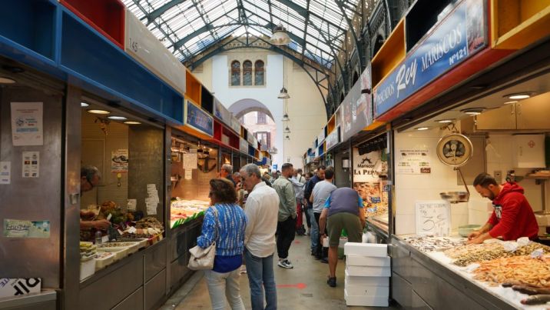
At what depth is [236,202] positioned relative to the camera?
3662mm

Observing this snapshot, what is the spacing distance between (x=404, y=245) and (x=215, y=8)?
1967 centimetres

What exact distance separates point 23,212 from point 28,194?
134 millimetres

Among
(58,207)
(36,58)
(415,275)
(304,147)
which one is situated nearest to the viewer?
(36,58)

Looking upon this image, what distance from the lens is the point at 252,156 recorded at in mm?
16828

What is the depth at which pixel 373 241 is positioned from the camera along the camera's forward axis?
5.87 metres

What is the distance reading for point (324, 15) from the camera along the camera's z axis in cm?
1739

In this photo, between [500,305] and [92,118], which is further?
[92,118]

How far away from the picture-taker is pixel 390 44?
4.41 metres

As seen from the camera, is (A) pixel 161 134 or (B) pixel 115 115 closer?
(B) pixel 115 115

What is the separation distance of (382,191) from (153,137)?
5307mm

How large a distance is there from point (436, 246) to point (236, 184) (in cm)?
509

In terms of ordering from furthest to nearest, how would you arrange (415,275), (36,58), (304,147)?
(304,147) > (415,275) > (36,58)

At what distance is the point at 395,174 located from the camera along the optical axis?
16.3 ft

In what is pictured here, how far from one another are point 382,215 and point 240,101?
2152 centimetres

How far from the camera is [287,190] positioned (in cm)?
640

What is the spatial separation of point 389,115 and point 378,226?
2.23 meters

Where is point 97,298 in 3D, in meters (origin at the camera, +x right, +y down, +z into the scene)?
(-1.47, 1.19, 3.15)

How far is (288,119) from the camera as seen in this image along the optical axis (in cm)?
2514

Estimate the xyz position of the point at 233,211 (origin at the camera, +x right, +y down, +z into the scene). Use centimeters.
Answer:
(-37, 51, 345)

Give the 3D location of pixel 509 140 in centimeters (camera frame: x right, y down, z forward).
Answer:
(347, -22, 563)

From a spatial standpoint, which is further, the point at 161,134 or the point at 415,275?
the point at 161,134

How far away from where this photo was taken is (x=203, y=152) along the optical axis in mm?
9086
